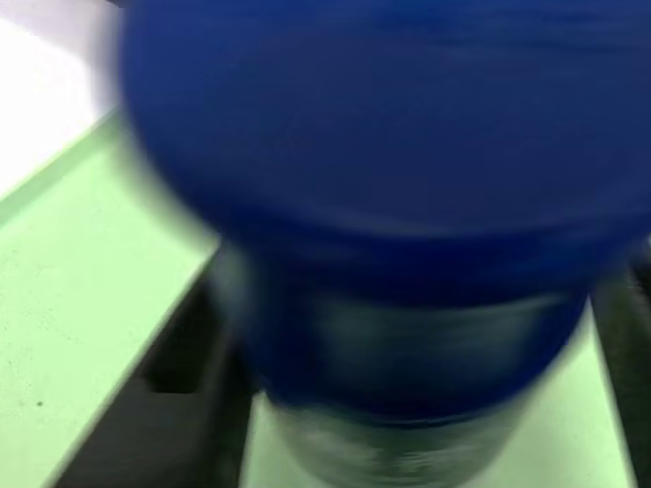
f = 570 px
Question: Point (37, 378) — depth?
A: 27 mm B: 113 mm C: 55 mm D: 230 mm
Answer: D: 230 mm

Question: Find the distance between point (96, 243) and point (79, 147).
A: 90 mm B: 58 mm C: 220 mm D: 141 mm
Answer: B: 58 mm

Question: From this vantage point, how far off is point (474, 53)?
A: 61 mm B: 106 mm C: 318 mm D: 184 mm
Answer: A: 61 mm

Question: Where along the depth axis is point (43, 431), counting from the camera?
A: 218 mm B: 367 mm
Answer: A: 218 mm

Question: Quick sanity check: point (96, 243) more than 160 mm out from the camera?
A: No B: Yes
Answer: B: Yes

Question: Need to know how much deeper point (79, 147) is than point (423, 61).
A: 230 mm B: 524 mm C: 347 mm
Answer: A: 230 mm

